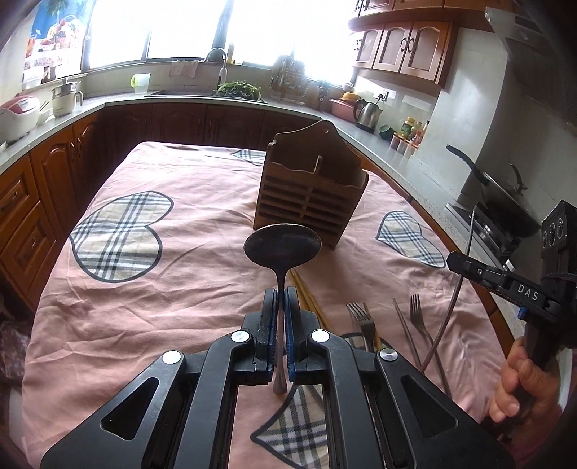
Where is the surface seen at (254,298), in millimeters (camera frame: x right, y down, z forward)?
(-28, 73, 257)

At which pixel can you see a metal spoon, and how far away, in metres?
(281, 245), 0.095 metres

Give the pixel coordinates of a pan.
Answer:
[498, 190]

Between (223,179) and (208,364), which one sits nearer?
(208,364)

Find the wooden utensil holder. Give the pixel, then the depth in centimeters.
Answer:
(309, 196), 31.2 centimeters

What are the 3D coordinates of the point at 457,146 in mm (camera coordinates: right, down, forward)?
(781, -392, 673)

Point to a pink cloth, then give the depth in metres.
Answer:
[181, 252], 0.278 metres

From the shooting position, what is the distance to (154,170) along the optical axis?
42.8 cm

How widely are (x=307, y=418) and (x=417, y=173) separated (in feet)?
3.16

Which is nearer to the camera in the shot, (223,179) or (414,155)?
(223,179)

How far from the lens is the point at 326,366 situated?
6.6cm

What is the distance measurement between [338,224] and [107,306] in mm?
337

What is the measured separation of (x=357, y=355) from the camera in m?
0.07

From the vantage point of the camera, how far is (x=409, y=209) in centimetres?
56.5

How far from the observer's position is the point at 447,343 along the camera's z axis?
24.5 cm

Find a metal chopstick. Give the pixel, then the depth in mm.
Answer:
(403, 321), 271 mm

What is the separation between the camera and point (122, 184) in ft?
1.19

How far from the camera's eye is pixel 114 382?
0.13 meters

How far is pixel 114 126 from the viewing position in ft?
3.31

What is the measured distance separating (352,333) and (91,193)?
5.021 ft

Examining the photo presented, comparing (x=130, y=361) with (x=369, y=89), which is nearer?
(x=130, y=361)

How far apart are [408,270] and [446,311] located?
4.38 inches
